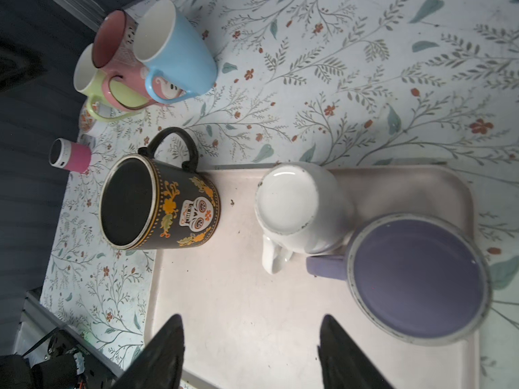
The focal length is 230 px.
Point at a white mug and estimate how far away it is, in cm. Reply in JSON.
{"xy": [305, 211], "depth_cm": 16.4}
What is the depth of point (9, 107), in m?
0.53
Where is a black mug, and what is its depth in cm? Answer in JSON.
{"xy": [159, 203], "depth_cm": 23.4}
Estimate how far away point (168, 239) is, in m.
0.26
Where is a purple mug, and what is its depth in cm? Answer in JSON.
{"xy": [413, 267], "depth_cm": 14.1}
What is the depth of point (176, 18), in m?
0.28
